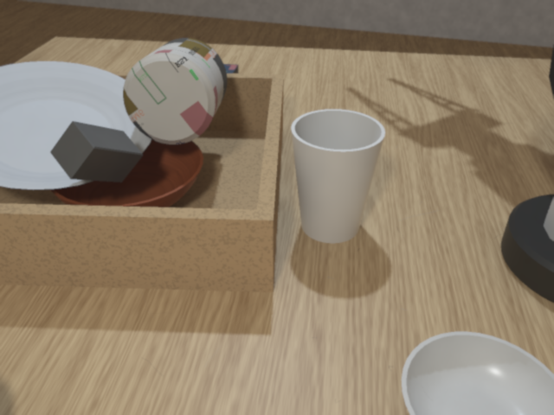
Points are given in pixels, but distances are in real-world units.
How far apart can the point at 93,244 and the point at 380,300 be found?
23.5 cm

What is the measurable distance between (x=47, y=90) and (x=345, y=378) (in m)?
0.443

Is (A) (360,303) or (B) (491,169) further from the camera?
(B) (491,169)

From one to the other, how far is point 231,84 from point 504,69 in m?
0.499

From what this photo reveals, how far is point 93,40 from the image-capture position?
0.975 meters

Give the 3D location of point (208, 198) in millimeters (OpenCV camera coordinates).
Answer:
(-72, -9, 535)

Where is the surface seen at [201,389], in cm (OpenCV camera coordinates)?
(-5.2, 12.5, 35.1)

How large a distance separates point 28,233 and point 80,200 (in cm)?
11.5

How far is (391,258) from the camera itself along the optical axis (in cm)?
46.2

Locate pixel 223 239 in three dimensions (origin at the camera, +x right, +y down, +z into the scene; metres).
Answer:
(-0.041, 0.024, 0.396)

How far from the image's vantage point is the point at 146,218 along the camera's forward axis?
1.270ft

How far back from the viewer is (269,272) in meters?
0.415

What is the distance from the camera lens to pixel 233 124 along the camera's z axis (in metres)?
0.656

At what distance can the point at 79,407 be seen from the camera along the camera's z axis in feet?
1.112

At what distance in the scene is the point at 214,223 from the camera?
388 millimetres

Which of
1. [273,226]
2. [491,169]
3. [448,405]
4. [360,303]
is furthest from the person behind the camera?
[491,169]

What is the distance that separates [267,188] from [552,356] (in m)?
0.248

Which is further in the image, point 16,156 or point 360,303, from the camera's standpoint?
point 16,156

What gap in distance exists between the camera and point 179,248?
40.3 centimetres

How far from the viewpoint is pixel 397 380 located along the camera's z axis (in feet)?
1.171

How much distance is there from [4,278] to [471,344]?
37.2cm

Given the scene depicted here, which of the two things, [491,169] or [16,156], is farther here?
[491,169]

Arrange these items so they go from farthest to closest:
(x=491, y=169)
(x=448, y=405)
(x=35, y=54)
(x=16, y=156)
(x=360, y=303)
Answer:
1. (x=35, y=54)
2. (x=491, y=169)
3. (x=16, y=156)
4. (x=360, y=303)
5. (x=448, y=405)
